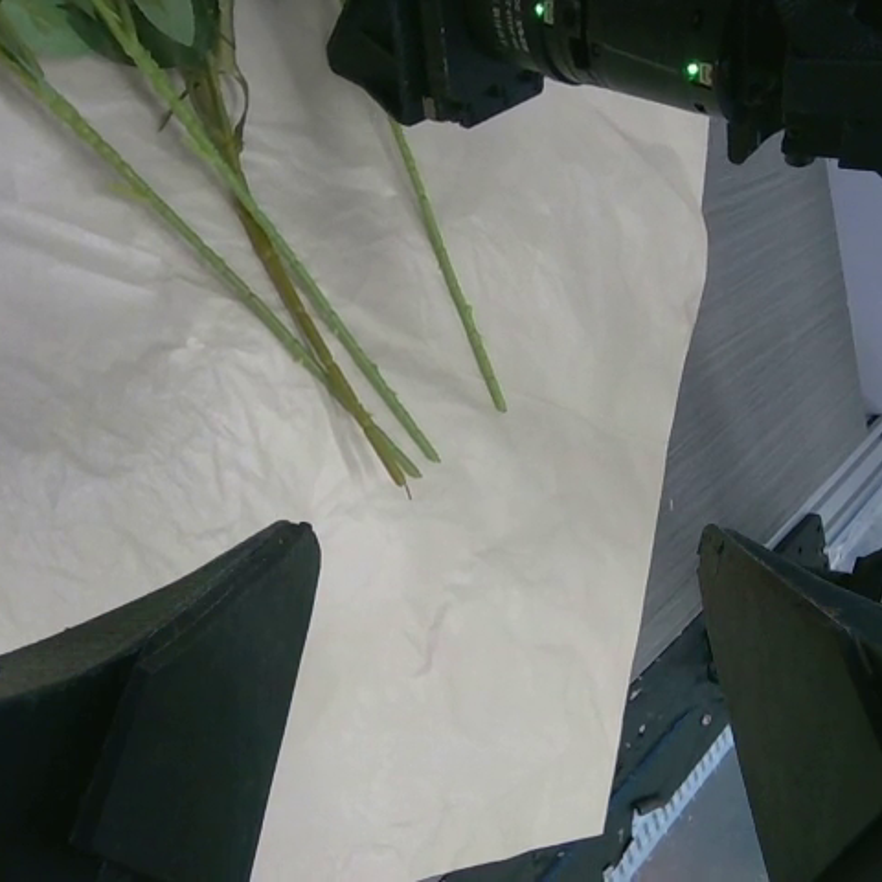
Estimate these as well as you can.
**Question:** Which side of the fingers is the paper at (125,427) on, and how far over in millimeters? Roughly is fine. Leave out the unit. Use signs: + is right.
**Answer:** -150

